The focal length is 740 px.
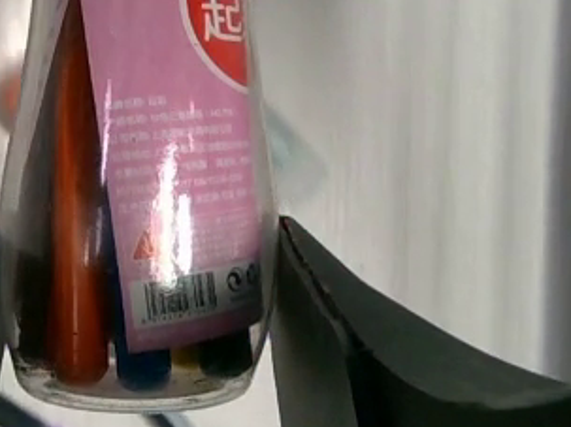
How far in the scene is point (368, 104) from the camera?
30.4 cm

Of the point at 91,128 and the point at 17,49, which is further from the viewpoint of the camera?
the point at 17,49

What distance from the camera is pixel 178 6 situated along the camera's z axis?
0.363 ft

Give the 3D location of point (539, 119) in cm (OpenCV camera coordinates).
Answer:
(11.7, -4.5, 36.1)

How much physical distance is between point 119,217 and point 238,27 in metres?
0.037

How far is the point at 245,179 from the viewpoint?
11.9cm

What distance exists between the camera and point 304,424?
11.2 cm

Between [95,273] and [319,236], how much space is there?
19.3 centimetres

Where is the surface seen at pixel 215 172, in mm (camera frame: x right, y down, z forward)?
(-11, -6, 114)

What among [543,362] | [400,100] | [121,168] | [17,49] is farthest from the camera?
[543,362]

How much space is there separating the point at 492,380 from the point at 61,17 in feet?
0.264

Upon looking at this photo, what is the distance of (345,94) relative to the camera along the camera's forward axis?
11.71 inches

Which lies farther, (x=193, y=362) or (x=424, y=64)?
(x=424, y=64)

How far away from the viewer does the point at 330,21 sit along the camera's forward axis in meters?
0.290

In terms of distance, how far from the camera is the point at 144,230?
109 mm

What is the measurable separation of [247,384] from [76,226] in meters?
0.038

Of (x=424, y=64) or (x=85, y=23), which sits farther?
(x=424, y=64)

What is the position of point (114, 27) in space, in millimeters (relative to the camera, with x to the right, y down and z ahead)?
(-26, -28, 109)

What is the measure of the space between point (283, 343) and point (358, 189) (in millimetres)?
184

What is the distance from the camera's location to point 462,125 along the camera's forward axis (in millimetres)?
334

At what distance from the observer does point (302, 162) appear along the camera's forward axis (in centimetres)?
28.9

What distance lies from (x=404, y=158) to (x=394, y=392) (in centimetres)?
25.4

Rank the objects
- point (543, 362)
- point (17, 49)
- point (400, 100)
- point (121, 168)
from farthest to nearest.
point (543, 362), point (400, 100), point (17, 49), point (121, 168)
